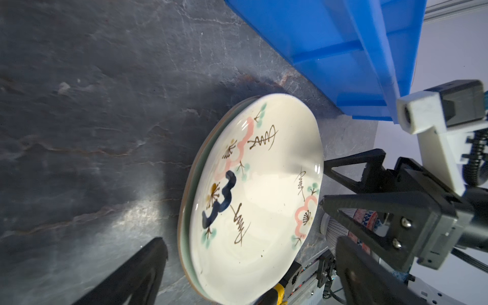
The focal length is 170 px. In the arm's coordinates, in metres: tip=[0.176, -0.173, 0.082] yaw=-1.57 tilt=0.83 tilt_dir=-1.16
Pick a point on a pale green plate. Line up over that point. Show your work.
Pale green plate: pixel (186, 224)
Spot straight below the gripper: (202, 217)
Error right in the image ≈ -0.012 m
Error up in the image ≈ -0.001 m
Image right, in the arm's axes = (cos(yaw), sin(yaw)) = (cos(-1.57), sin(-1.57)) = (0.001, -1.000)
Image up, in the arm's axes = (-sin(yaw), cos(yaw)) = (1.000, 0.001)
Move = error right × image right + error up × image up = -0.012 × (0.001, -1.000) + (-0.001) × (1.000, 0.001) = (-0.001, 0.012) m
Target = tip + move = (0.176, -0.173) + (-0.001, 0.012) = (0.175, -0.161) m
Length of the move = √((-0.001)² + 0.012²) = 0.012 m
Already lined up (within 0.02 m)? 0.012 < 0.02, so yes
